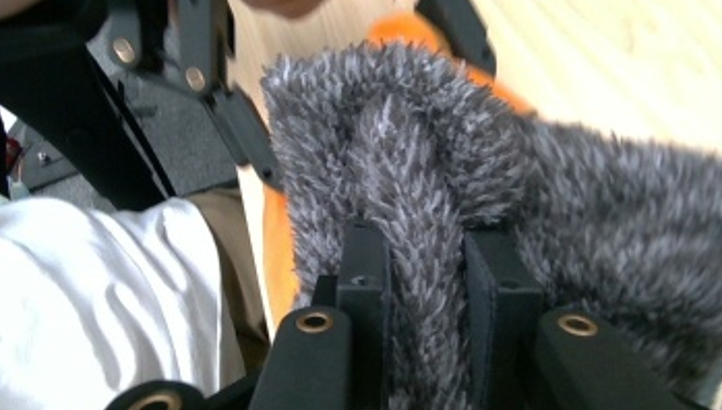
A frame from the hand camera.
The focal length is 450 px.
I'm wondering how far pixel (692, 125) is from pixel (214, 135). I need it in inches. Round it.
~47 in
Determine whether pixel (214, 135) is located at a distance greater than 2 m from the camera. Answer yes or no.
no
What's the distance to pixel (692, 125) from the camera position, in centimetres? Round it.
~22 cm
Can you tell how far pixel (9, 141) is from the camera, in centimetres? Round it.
~132 cm
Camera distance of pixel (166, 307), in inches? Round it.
~12 in
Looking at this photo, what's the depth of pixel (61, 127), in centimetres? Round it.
~42 cm
